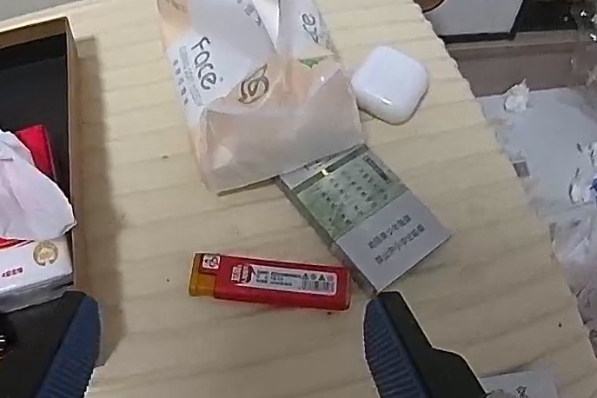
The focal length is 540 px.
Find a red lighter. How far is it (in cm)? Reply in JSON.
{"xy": [275, 281], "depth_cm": 24.6}
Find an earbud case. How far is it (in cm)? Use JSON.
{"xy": [392, 85], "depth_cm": 30.4}
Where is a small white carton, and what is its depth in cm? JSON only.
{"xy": [23, 272], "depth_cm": 23.4}
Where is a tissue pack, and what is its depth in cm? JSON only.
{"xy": [257, 81], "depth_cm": 24.7}
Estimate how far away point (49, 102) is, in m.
0.326
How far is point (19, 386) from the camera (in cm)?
7.8
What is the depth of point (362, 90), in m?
0.303
